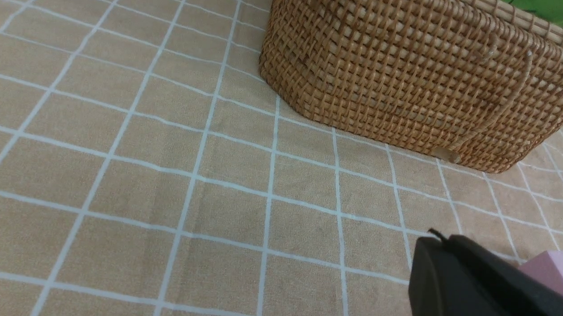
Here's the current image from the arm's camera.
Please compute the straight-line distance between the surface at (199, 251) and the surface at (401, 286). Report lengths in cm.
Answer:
roughly 13 centimeters
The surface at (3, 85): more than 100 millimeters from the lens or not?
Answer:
yes
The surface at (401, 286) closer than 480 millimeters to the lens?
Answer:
yes
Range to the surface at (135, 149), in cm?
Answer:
roughly 25 centimeters
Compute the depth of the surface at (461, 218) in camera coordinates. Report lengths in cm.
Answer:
roughly 32 centimeters
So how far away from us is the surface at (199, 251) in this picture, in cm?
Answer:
roughly 21 centimeters
